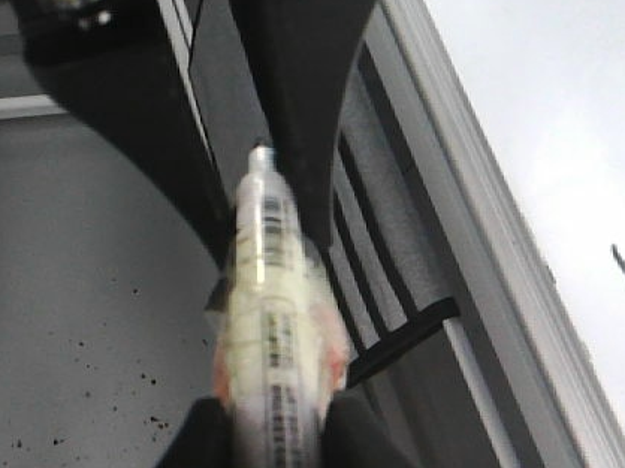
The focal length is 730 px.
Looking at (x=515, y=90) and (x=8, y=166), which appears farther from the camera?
(x=8, y=166)

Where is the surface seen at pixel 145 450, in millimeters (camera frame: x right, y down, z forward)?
(-234, 305, 1016)

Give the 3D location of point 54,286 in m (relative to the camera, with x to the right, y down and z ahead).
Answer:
(-0.385, 0.078, 1.077)

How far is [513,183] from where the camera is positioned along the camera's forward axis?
1.081ft

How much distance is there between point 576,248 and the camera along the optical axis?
31.1cm

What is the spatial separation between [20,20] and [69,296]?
3.368ft

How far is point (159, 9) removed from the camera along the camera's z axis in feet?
0.370

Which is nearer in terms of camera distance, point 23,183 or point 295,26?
point 295,26

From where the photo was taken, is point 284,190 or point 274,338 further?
point 284,190

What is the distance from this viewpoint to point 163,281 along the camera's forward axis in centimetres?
113.4

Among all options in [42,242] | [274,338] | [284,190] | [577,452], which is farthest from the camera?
[42,242]

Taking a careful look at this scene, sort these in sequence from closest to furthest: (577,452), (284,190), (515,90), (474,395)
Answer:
(284,190)
(577,452)
(515,90)
(474,395)

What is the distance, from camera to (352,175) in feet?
1.615

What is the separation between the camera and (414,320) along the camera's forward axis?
0.452 metres

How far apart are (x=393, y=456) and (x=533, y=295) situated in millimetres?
241

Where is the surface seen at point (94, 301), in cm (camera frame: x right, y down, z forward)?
(-32.7, 10.1, 108.8)

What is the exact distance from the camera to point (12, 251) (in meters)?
1.080

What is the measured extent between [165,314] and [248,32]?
1.014 meters

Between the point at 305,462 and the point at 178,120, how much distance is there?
63 mm

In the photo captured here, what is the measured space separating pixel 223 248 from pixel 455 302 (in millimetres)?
294

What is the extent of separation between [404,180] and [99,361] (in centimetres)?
73.7

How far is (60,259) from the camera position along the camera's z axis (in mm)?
1099

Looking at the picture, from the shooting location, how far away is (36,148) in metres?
1.163
